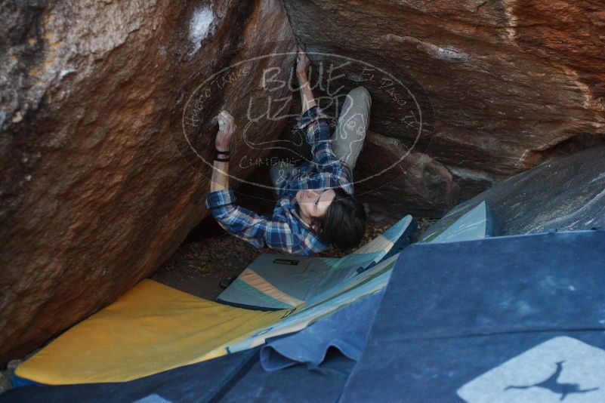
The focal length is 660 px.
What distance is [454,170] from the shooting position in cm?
365

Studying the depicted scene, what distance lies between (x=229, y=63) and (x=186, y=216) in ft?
2.71

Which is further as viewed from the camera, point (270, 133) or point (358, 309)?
point (270, 133)

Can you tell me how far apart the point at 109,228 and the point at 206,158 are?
0.48 m

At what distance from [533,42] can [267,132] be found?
4.35 feet

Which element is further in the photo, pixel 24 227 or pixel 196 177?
pixel 196 177

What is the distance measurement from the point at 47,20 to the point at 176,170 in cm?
89

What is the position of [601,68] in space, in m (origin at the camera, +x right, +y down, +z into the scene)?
(1.13, -0.50, 2.49)

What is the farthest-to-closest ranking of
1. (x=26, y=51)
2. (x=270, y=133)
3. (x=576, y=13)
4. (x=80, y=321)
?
(x=270, y=133) → (x=80, y=321) → (x=576, y=13) → (x=26, y=51)

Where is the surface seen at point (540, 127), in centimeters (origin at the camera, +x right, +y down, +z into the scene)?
(109, -34, 304)

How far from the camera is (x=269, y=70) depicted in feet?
9.24

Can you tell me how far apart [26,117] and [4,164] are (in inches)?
6.1

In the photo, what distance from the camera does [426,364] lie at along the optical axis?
1.83 meters

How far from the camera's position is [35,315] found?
247cm

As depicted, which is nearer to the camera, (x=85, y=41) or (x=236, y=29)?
(x=85, y=41)

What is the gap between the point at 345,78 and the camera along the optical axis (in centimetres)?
314

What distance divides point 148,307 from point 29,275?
0.73m

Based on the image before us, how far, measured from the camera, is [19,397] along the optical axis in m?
2.31

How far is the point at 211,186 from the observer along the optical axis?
275 centimetres

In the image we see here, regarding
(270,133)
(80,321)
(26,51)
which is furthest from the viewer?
(270,133)

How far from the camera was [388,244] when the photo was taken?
3.18 metres

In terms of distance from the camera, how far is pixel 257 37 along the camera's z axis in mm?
2592

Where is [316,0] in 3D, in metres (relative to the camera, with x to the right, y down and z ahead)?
(0.06, -0.79, 2.59)
